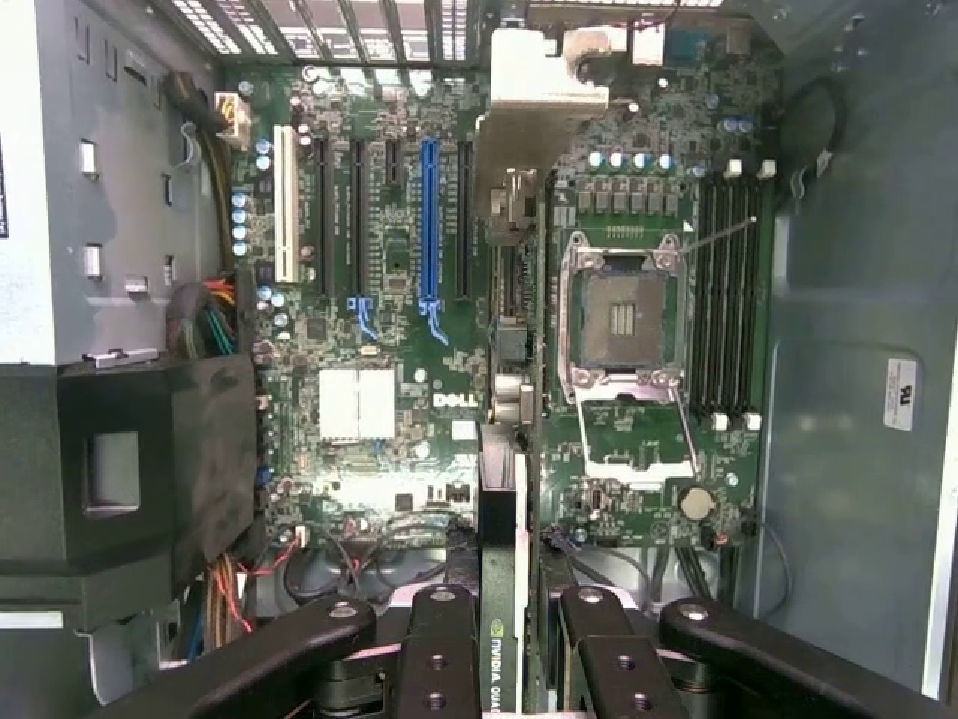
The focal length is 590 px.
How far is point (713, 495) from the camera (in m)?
0.367
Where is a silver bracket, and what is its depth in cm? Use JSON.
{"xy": [547, 68], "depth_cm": 10.9}
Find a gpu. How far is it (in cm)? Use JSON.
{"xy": [502, 517], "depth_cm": 13.2}
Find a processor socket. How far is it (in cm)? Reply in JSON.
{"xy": [627, 321], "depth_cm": 35.5}
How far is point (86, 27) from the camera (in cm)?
21.9
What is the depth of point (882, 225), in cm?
26.6
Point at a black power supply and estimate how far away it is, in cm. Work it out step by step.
Position in the image: (127, 466)
Edge pixels: (127, 366), (127, 616)
Span in the image = 616 - 366 = 250 px
True span ~ 10.0 cm
Distance = focal length * true span / span in the image = 590 * 10.0 / 250 = 23.6 cm
